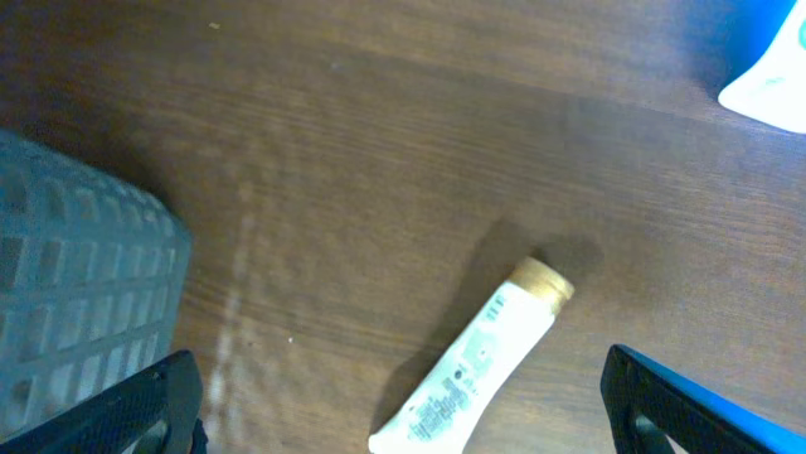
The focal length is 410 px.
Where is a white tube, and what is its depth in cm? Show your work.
Pixel: (430, 428)
Endpoints: (448, 348), (497, 390)
Size in the image = √((497 − 448)² + (390 − 348)²) = 65 px
True size ≈ 5.0 cm
Depth = focal length × true size / size in the image = 410 × 5.0 / 65 = 31.5 cm
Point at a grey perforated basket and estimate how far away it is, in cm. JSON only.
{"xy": [93, 240], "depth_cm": 23.5}
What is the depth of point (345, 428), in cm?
35.2
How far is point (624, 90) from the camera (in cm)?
36.7
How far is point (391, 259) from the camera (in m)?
0.364
